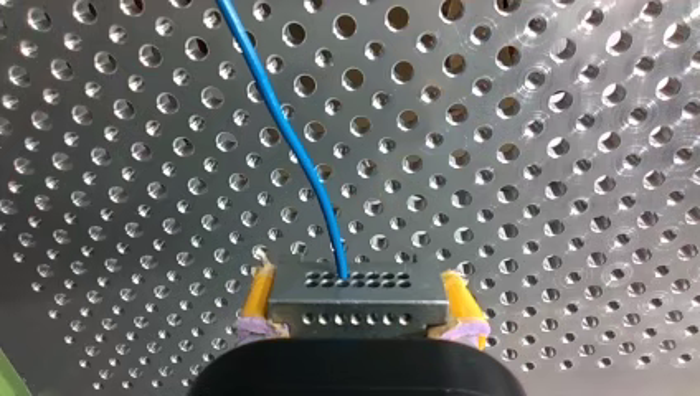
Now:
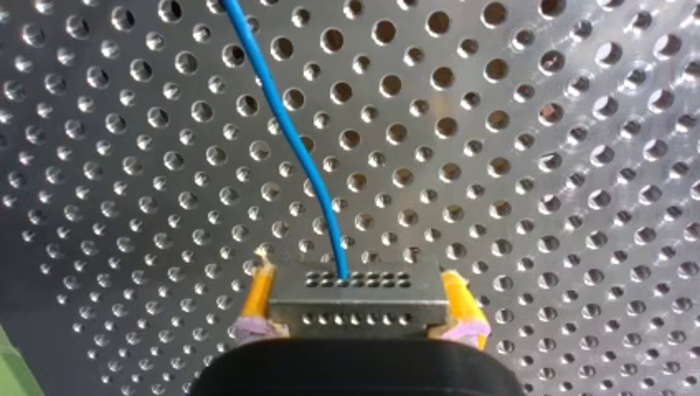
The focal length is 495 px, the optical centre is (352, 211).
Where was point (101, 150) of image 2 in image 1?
[27, 53]
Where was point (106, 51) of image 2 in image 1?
out of view
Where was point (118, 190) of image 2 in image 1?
[48, 99]
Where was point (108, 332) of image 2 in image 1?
[51, 262]
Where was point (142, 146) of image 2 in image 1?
[71, 46]
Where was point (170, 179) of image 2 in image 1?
[103, 84]
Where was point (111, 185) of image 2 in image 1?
[40, 93]
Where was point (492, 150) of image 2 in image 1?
[447, 46]
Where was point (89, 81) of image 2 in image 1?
out of view
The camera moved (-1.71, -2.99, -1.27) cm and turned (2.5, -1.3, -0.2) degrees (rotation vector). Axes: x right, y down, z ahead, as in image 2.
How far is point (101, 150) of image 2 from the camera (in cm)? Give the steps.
Same point in image 1: (27, 53)
Lens distortion: small
Without the rotation = (27, 53) rotated by (-2.5, 1.3, 0.2) degrees = (47, 77)
Disparity in y = 77 − 150 = -73 px
Pixels from centre = 77 − 211 = -134 px
Depth = (focal length × move down − pixels from centre × move ahead) ÷ disparity = (495 × (-2.99) − (-134) × (-1.27)) ÷ (-73) = (-1480.05 − 170.18) ÷ (-73) = -1650.23 ÷ (-73) = 22.6 cm
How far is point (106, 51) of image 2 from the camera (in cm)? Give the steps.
Same point in image 1: out of view, so can't triangulate
Depth ≈ 20.3 cm
